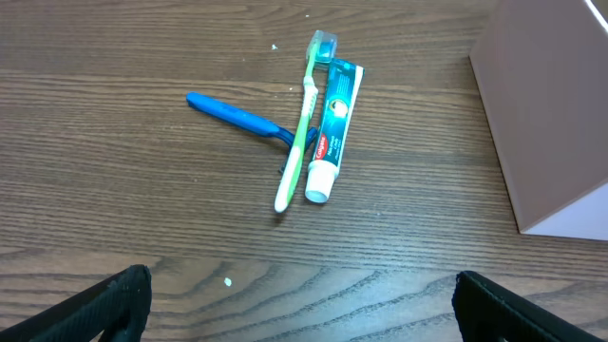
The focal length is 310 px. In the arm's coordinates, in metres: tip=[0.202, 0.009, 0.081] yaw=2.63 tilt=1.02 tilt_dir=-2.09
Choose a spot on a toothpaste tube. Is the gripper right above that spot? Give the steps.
Toothpaste tube: at (345, 77)
Spot straight below the gripper: (301, 320)
Offset right in the picture: about 0.035 m
Offset up in the picture: about 0.183 m
Picture right, in the arm's axes = (cos(yaw), sin(yaw)) = (cos(2.63), sin(2.63)) = (-0.872, 0.490)
Picture up, in the arm's axes = (-sin(yaw), cos(yaw)) = (-0.490, -0.872)
Move = offset right * picture right + offset up * picture up = 0.035 * (-0.872, 0.490) + 0.183 * (-0.490, -0.872) = (-0.120, -0.142) m
Target = tip + move = (0.202, 0.009) + (-0.120, -0.142) = (0.082, -0.133) m
Length of the move = sqrt((-0.120)^2 + (-0.142)^2) = 0.186 m
Lined up (within 0.02 m)? 0.186 >= 0.02, so no
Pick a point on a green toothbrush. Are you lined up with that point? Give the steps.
Green toothbrush: at (324, 42)
Spot straight below the gripper: (301, 320)
Offset right in the picture: about 0.019 m
Offset up in the picture: about 0.239 m
Picture right, in the arm's axes = (cos(yaw), sin(yaw)) = (cos(2.63), sin(2.63)) = (-0.872, 0.490)
Picture up, in the arm's axes = (-sin(yaw), cos(yaw)) = (-0.490, -0.872)
Move = offset right * picture right + offset up * picture up = 0.019 * (-0.872, 0.490) + 0.239 * (-0.490, -0.872) = (-0.134, -0.199) m
Target = tip + move = (0.202, 0.009) + (-0.134, -0.199) = (0.068, -0.190) m
Length of the move = sqrt((-0.134)^2 + (-0.199)^2) = 0.240 m
Lined up (within 0.02 m)? 0.240 >= 0.02, so no
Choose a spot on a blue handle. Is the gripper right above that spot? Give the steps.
Blue handle: at (201, 103)
Spot straight below the gripper: (301, 320)
Offset right in the picture: about -0.082 m
Offset up in the picture: about 0.157 m
Picture right, in the arm's axes = (cos(yaw), sin(yaw)) = (cos(2.63), sin(2.63)) = (-0.872, 0.490)
Picture up, in the arm's axes = (-sin(yaw), cos(yaw)) = (-0.490, -0.872)
Move = offset right * picture right + offset up * picture up = -0.082 * (-0.872, 0.490) + 0.157 * (-0.490, -0.872) = (-0.005, -0.177) m
Target = tip + move = (0.202, 0.009) + (-0.005, -0.177) = (0.197, -0.168) m
Length of the move = sqrt((-0.005)^2 + (-0.177)^2) = 0.177 m
Lined up (within 0.02 m)? 0.177 >= 0.02, so no
